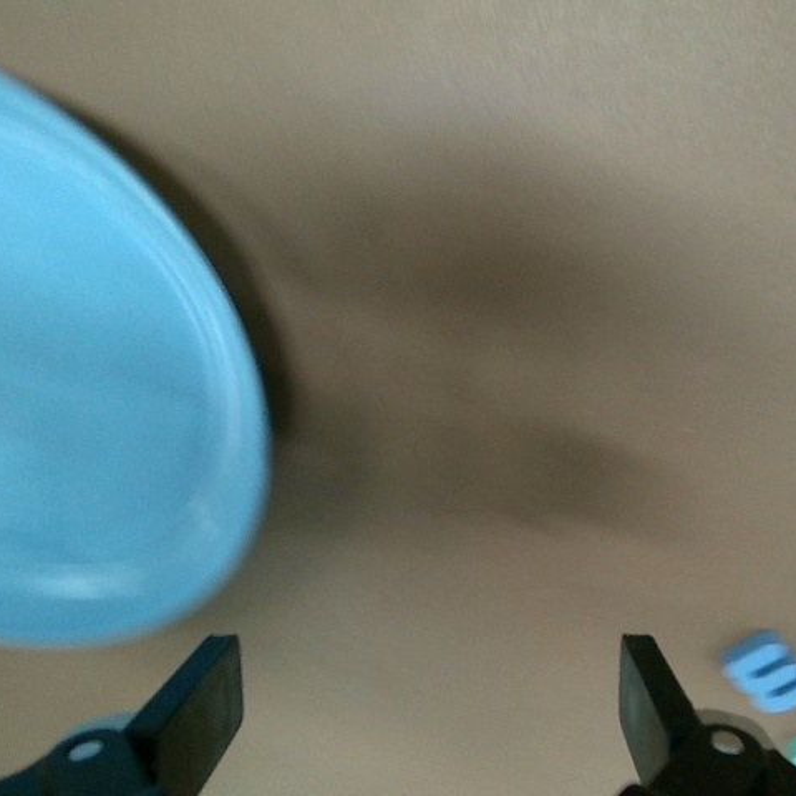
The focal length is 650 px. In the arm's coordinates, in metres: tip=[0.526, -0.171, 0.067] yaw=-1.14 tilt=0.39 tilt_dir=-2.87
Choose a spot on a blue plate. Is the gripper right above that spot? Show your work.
Blue plate: at (72, 431)
Going straight down, the gripper lands at: (455, 490)
Gap right in the image ≈ -0.131 m
Gap up in the image ≈ 0.025 m
Image right, in the arm's axes = (cos(yaw), sin(yaw)) = (cos(-1.14), sin(-1.14)) = (0.418, -0.909)
Image up, in the arm's axes = (-sin(yaw), cos(yaw)) = (0.909, 0.418)
Move = gap right · image right + gap up · image up = -0.131 · (0.418, -0.909) + 0.025 · (0.909, 0.418) = (-0.032, 0.130) m
Target = tip + move = (0.526, -0.171) + (-0.032, 0.130) = (0.494, -0.041) m
Length of the move = √((-0.032)² + 0.130²) = 0.134 m
Lined up (within 0.02 m)? 0.134 ≥ 0.02, so no
